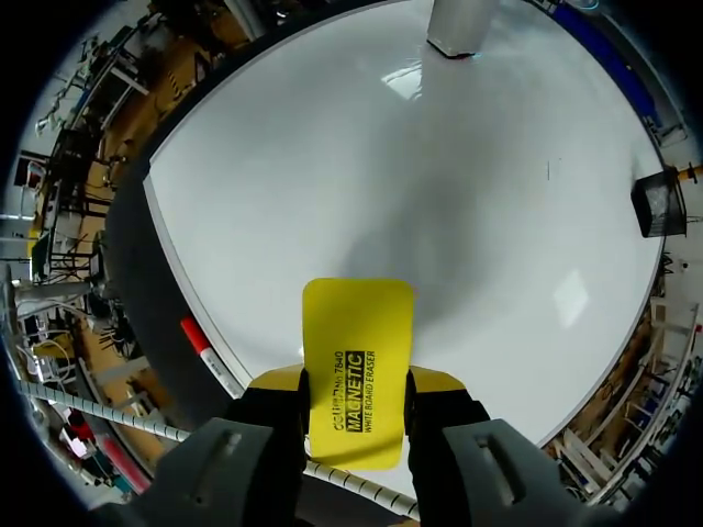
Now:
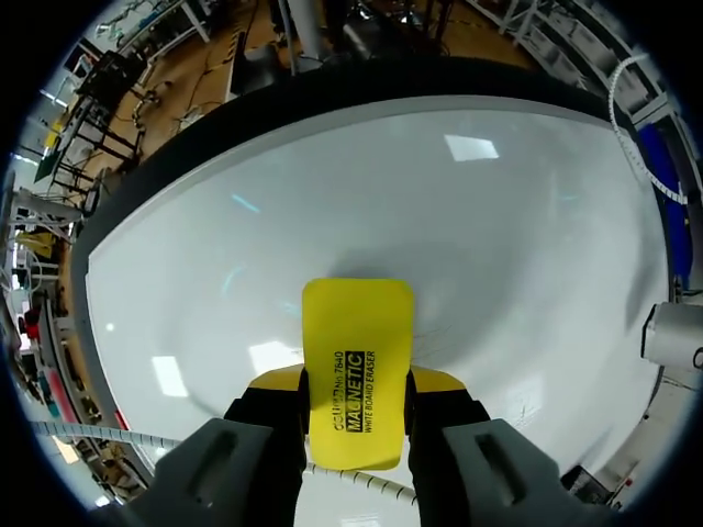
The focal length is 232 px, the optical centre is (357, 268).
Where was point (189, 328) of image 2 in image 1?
[324, 78]
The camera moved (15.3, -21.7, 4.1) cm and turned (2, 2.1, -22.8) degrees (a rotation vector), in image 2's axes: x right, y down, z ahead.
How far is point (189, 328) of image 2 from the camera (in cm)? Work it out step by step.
In image 1: (324, 78)
Lens distortion: too large to triangulate
Estimated depth ≈ 12.9 cm
